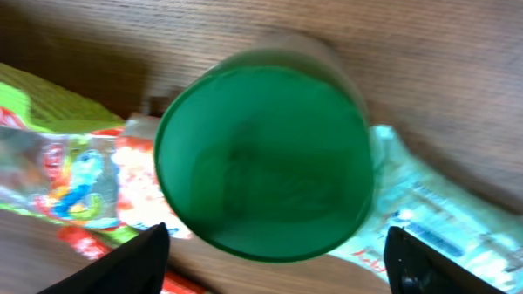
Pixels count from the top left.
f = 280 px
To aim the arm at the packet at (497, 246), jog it 4.4 inches right and 1.5 inches down.
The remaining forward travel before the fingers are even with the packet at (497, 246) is 1.4 inches.
